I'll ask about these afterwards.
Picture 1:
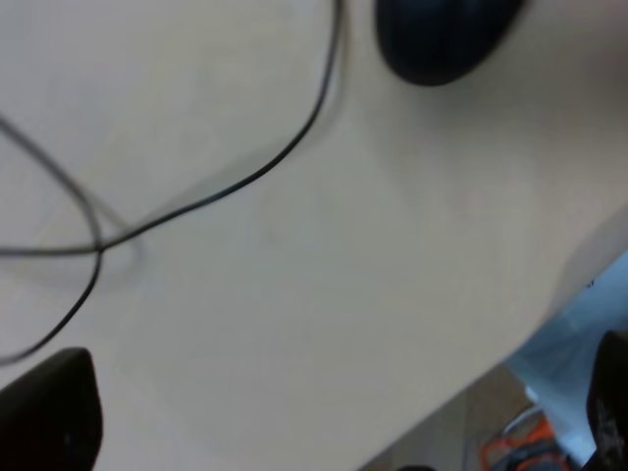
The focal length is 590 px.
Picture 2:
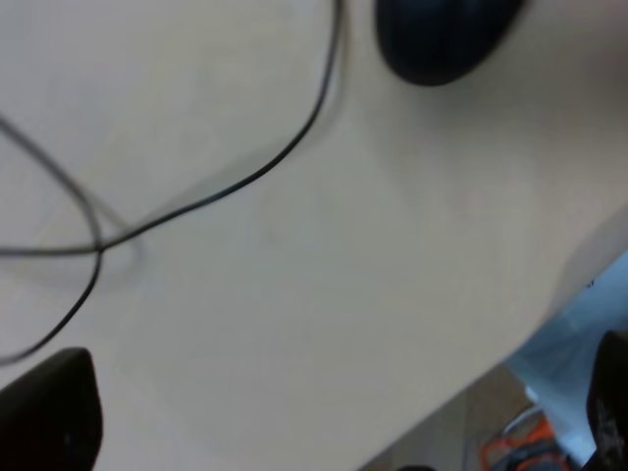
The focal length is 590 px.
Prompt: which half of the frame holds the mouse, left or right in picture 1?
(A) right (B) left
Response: A

